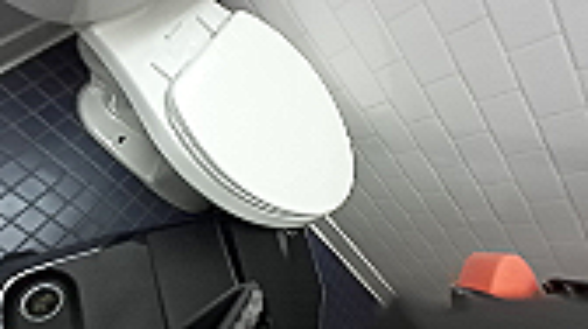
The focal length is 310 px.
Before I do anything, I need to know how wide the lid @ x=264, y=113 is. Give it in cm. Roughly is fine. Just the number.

41

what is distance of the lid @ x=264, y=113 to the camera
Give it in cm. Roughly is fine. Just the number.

62

